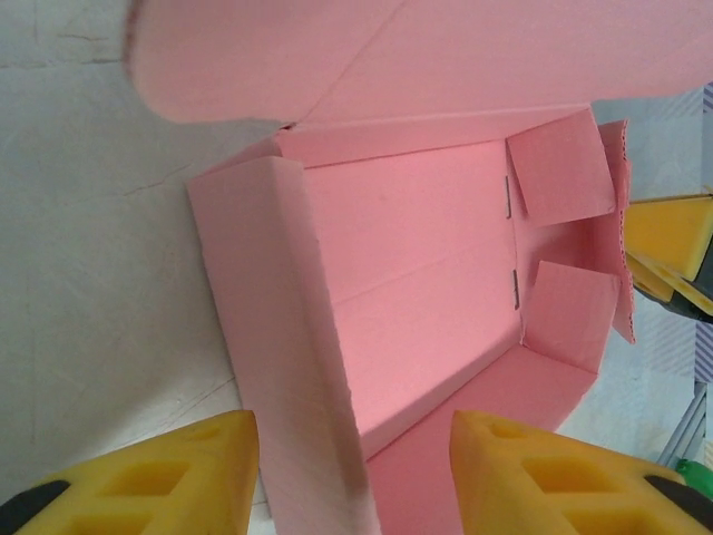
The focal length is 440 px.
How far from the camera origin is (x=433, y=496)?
0.135 metres

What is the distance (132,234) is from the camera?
0.321ft

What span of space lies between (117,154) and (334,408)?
0.071 meters

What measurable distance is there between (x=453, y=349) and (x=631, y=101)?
262 mm

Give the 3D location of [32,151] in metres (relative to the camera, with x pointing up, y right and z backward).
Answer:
(0.023, -0.062, -0.085)

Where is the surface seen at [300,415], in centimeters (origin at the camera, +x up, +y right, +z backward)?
(-3.0, -1.0, -9.0)

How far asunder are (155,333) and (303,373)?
0.041 meters

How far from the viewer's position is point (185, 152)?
0.105m

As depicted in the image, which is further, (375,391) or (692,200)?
(692,200)

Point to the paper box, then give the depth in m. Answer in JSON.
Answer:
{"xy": [423, 279], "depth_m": 0.166}

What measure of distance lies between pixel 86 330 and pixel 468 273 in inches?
5.59

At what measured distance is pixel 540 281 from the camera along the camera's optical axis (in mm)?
221

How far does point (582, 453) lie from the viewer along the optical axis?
70 mm

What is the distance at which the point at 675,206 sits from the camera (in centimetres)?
18.3

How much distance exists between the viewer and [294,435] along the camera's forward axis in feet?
0.312

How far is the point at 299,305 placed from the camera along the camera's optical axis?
79 mm

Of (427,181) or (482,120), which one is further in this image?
(427,181)

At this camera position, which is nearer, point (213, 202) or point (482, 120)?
point (213, 202)
